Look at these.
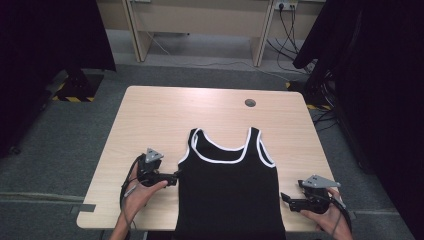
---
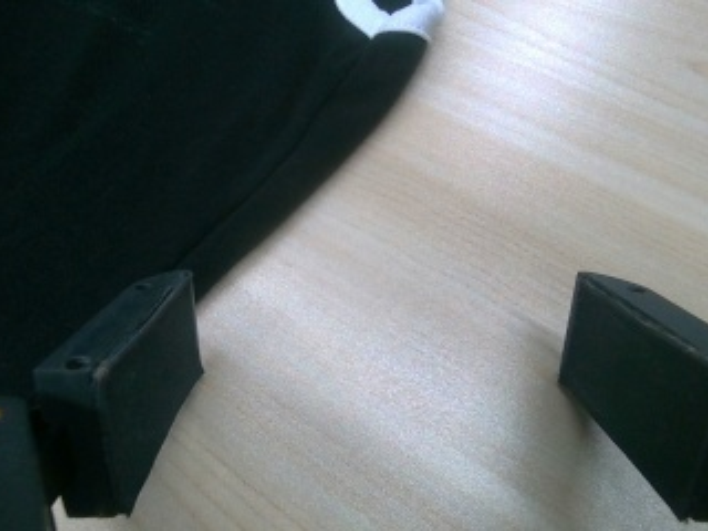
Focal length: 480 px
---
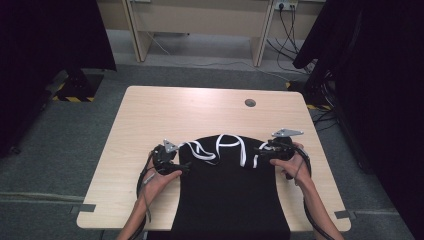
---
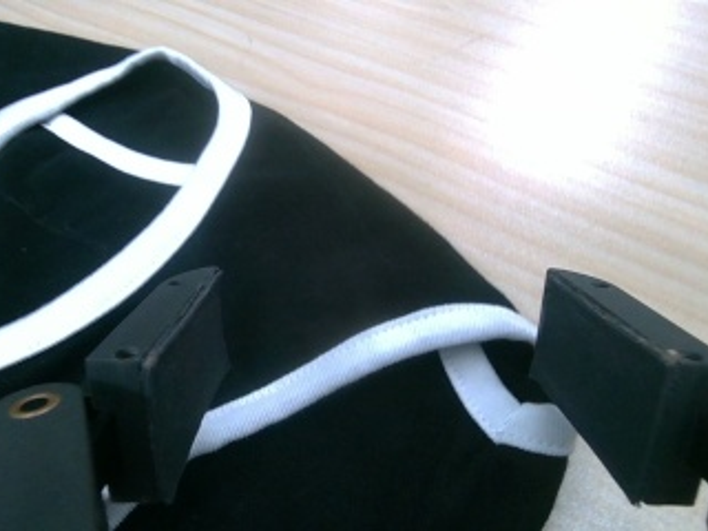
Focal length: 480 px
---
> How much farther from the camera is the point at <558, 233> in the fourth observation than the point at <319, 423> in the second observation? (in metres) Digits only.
0.046
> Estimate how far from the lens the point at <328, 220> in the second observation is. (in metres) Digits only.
0.130
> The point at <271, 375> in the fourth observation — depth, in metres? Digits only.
0.106
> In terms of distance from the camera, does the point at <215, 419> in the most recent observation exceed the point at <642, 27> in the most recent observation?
no
